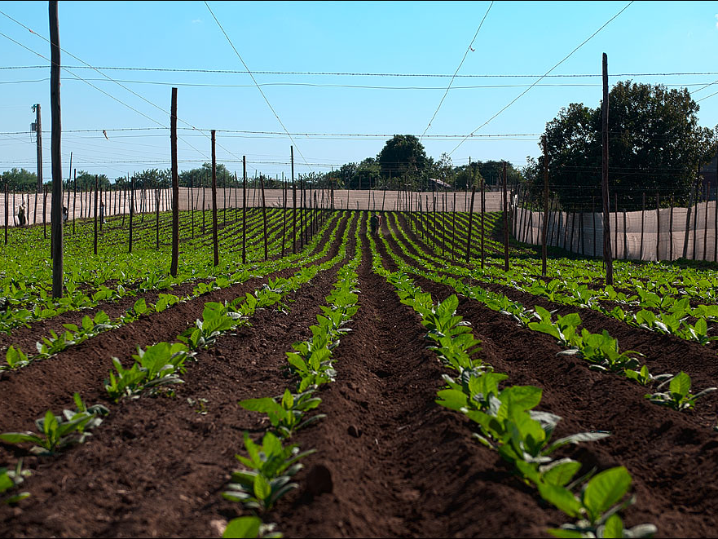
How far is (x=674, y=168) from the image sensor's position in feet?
173

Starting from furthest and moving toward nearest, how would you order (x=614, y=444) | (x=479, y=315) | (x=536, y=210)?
(x=536, y=210) > (x=479, y=315) > (x=614, y=444)

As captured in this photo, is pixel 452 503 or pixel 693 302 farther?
pixel 693 302

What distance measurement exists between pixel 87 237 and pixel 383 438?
44.3 metres

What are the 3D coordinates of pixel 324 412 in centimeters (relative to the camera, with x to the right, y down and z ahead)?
(-28, 118, 545)

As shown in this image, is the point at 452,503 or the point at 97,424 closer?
the point at 452,503

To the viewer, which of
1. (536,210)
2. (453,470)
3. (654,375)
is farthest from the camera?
(536,210)

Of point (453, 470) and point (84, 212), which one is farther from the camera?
point (84, 212)

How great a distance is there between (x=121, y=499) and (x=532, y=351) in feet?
19.8

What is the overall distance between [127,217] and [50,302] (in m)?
61.1

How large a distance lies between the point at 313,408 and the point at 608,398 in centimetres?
279

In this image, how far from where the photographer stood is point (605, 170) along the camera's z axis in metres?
19.8

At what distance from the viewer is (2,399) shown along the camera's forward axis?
18.2ft

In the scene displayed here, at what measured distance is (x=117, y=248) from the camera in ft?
127

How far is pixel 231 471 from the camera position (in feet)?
14.0

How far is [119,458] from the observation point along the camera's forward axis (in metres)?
4.47

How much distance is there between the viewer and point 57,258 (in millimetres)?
12122

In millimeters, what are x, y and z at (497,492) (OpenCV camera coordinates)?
(787, 1264, 3744)

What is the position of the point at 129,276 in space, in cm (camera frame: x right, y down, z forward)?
(-598, 17, 1713)

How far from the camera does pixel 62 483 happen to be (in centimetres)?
402

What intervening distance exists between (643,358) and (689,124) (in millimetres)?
52807

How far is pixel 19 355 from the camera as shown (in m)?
6.56

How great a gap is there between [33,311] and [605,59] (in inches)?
649
